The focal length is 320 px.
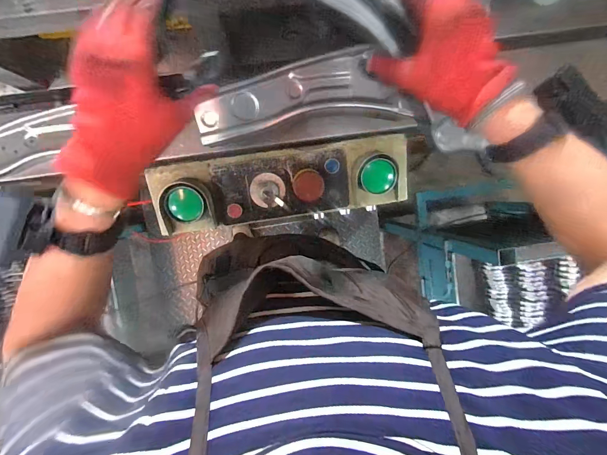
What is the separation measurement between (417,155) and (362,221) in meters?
0.48

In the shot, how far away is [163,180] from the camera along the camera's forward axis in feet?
2.00

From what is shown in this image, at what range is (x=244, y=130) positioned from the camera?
518 millimetres

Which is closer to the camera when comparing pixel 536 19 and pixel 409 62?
pixel 409 62

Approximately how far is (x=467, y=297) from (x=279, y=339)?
1050 millimetres

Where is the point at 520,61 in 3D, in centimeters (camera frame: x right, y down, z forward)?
(43.9, -33.6, 64.7)

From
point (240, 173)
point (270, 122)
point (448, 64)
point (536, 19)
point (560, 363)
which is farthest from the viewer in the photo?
point (536, 19)

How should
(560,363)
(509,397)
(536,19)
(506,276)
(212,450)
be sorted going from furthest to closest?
(506,276), (536,19), (560,363), (509,397), (212,450)

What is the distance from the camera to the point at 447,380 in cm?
21.8

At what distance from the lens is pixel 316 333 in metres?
0.27

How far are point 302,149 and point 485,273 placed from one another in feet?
2.62

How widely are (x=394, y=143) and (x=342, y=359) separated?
1.590ft

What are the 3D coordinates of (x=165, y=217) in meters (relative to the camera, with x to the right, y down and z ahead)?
(-0.263, -0.019, 0.609)

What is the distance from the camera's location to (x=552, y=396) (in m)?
0.20

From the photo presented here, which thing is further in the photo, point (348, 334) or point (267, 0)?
point (267, 0)

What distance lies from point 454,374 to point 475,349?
0.101ft

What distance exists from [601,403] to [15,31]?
0.65m

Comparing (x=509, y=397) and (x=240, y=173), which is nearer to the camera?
(x=509, y=397)

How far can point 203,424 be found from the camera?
201 mm

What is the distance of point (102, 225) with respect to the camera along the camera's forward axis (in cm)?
29.1

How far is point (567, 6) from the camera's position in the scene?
0.67 meters

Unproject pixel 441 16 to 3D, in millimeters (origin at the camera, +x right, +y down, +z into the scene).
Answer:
(119, -182, 276)

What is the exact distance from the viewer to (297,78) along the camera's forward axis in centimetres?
49.8
